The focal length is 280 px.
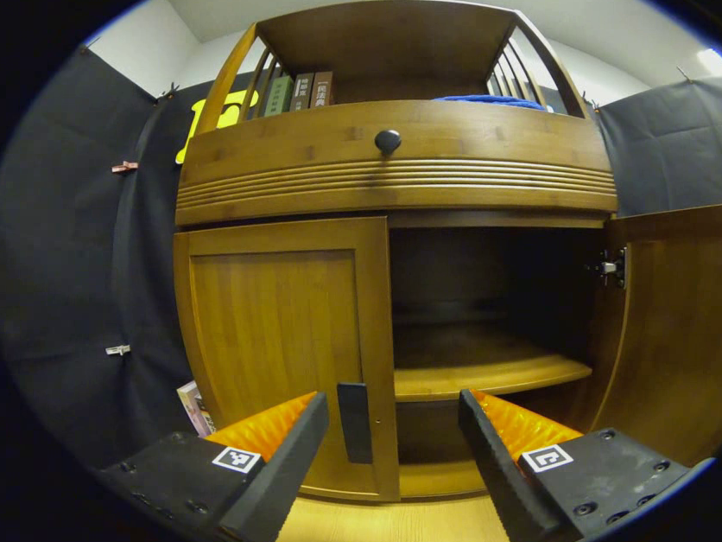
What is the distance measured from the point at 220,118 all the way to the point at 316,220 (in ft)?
2.800

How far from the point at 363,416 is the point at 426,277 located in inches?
17.49

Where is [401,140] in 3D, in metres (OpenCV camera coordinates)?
(0.038, -0.151, 0.252)

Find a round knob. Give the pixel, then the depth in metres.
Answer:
(388, 140), 0.248 metres

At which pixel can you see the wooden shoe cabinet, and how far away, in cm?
[393,180], 26.7 cm

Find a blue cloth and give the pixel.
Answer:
(487, 99)

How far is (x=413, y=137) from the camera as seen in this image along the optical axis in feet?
0.863

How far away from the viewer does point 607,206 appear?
0.727 ft

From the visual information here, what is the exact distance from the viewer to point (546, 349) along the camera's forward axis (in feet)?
1.174

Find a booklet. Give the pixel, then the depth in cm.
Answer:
(194,406), 48.7 cm

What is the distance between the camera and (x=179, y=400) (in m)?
0.804

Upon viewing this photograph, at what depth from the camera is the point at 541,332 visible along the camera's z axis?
0.436 m

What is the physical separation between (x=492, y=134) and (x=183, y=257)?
41.2 centimetres

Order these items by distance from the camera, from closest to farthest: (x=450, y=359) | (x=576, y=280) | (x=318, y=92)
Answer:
(x=576, y=280), (x=450, y=359), (x=318, y=92)

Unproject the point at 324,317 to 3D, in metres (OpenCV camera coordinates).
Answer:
(-0.040, 0.057, 0.293)

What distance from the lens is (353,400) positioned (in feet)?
0.838

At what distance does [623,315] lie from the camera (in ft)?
0.649

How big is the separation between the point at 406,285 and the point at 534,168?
1.471 feet

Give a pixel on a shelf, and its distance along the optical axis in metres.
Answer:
(487, 369), 0.338 metres

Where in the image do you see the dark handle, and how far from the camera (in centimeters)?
[354,421], 25.7 centimeters

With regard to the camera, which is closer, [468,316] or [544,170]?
[544,170]

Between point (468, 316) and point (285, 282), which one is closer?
point (285, 282)

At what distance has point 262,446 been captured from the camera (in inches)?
3.45
